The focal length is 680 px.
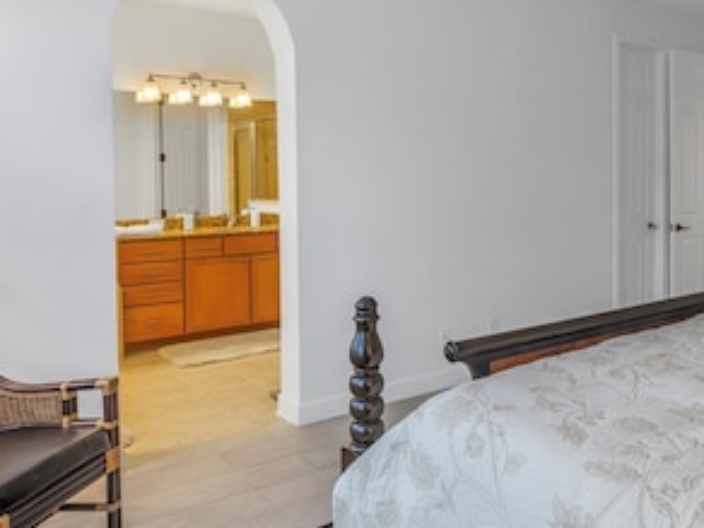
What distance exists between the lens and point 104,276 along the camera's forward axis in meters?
3.22

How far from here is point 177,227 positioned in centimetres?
576

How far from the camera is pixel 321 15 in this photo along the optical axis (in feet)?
11.7

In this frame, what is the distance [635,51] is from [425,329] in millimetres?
2799

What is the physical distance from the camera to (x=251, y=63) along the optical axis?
5.95 metres

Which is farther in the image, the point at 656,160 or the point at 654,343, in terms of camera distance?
the point at 656,160

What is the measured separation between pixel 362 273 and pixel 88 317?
4.38 feet

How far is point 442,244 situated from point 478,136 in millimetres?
725

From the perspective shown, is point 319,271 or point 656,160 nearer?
point 319,271

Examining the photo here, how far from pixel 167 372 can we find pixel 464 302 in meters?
2.03

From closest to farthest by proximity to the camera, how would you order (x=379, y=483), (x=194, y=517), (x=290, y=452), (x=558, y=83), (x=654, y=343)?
(x=379, y=483), (x=654, y=343), (x=194, y=517), (x=290, y=452), (x=558, y=83)

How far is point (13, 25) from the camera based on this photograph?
2949mm

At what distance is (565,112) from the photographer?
449cm

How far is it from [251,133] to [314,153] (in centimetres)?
263

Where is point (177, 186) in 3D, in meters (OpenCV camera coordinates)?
(-1.35, -0.64, 5.81)

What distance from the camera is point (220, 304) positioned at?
18.5 ft

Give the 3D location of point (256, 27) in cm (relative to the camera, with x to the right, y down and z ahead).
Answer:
(-77, -202, 592)

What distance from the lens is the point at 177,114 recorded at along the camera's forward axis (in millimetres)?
5768

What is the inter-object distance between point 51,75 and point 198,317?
280 centimetres

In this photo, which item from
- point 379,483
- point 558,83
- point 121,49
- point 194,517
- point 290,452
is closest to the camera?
point 379,483

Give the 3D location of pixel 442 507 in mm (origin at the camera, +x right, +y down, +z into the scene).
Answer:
(190, 485, 1388)

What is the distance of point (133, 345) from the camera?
18.2 feet
